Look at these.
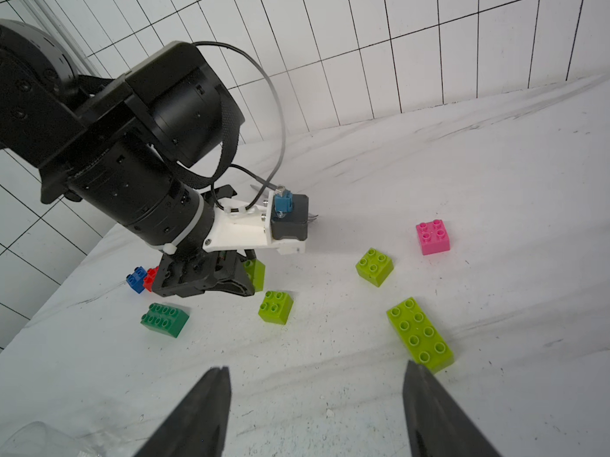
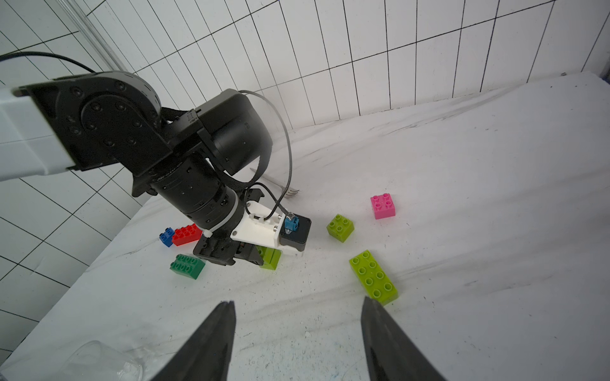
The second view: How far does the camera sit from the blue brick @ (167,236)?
493 mm
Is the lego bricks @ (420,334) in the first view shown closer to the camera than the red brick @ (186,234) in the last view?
Yes
